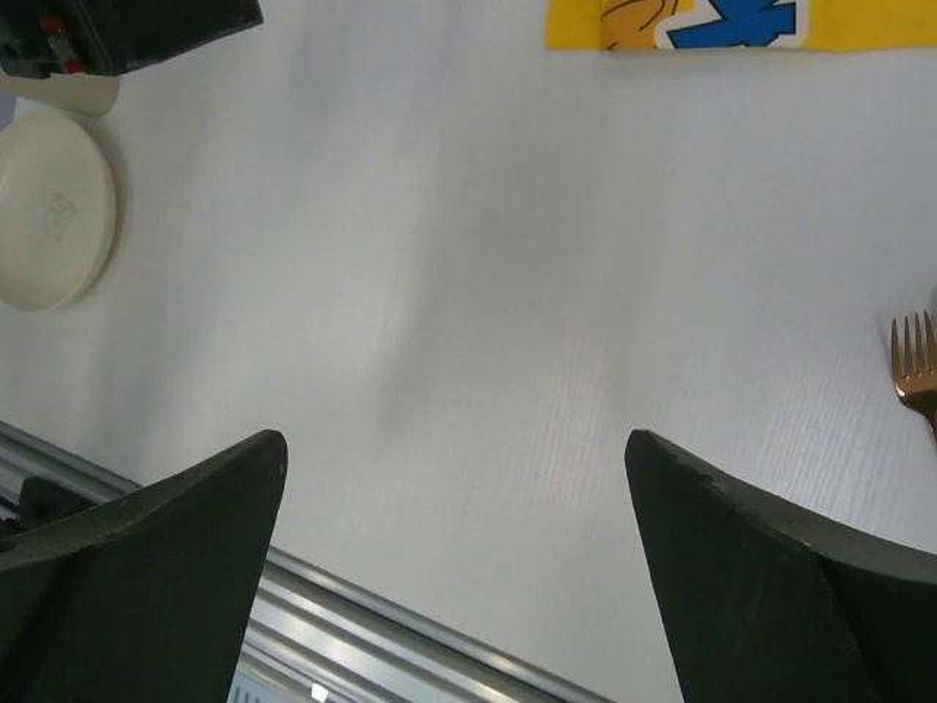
How far forward must the end effector still travel before its fingertips draw even with the fork (millimeters)?
123 mm
How far should the hand move laterally to line up with the fork (millimeters)?
262 mm right
